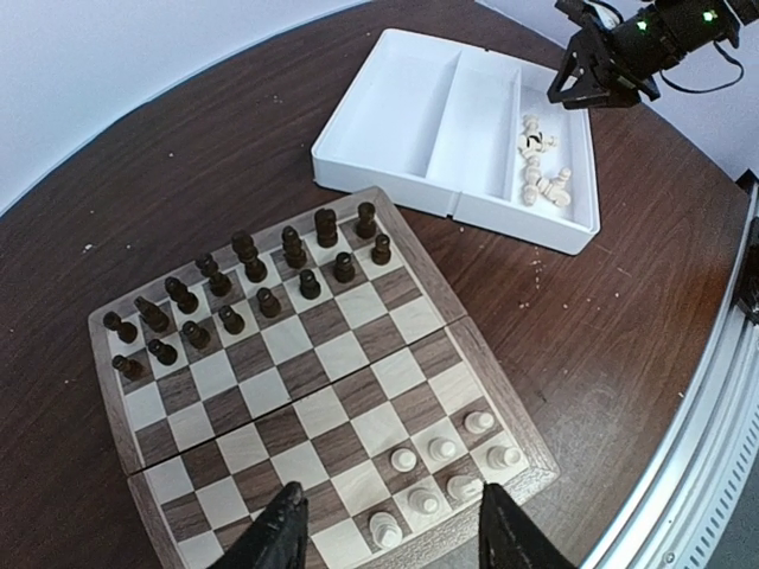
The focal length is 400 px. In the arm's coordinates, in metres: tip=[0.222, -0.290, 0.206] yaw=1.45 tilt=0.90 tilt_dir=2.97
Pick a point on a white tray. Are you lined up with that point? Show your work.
White tray: at (425, 127)
Going straight down, the gripper lands at: (379, 492)
Gap right in the picture ≈ 0.045 m
Gap up in the picture ≈ 0.363 m
Picture right, in the arm's axes = (cos(yaw), sin(yaw)) = (cos(1.45), sin(1.45)) = (0.121, 0.993)
Picture up, in the arm's axes = (-sin(yaw), cos(yaw)) = (-0.993, 0.121)
Move = gap right * picture right + gap up * picture up = 0.045 * (0.121, 0.993) + 0.363 * (-0.993, 0.121) = (-0.355, 0.089) m
New position = tip + move = (0.222, -0.290) + (-0.355, 0.089) = (-0.133, -0.201) m
Distance to move = sqrt((-0.355)^2 + 0.089^2) = 0.366 m
Lined up (within 0.02 m)? 0.366 >= 0.02, so no
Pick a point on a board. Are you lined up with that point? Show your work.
Board: at (364, 370)
Going straight down, the gripper lands at: (379, 492)
Gap right in the picture ≈ -0.011 m
Gap up in the picture ≈ 0.084 m
Picture right, in the arm's axes = (cos(yaw), sin(yaw)) = (cos(1.45), sin(1.45)) = (0.121, 0.993)
Picture up, in the arm's axes = (-sin(yaw), cos(yaw)) = (-0.993, 0.121)
Move = gap right * picture right + gap up * picture up = -0.011 * (0.121, 0.993) + 0.084 * (-0.993, 0.121) = (-0.085, -0.001) m
New position = tip + move = (0.222, -0.290) + (-0.085, -0.001) = (0.137, -0.291) m
Distance to move = sqrt((-0.085)^2 + (-0.001)^2) = 0.085 m
Lined up (within 0.02 m)? 0.085 >= 0.02, so no
